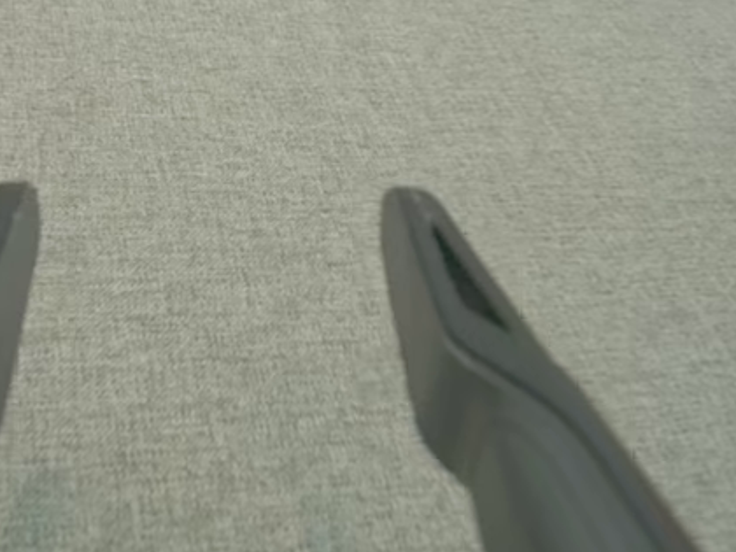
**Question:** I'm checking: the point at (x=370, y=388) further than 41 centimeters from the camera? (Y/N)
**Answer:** N

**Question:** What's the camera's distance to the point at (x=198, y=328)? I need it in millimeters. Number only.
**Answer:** 167

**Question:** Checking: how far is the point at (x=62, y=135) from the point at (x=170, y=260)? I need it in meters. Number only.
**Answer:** 0.043

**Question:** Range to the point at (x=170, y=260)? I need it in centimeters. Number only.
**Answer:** 17.5

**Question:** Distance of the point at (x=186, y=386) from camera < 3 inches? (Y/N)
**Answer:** N

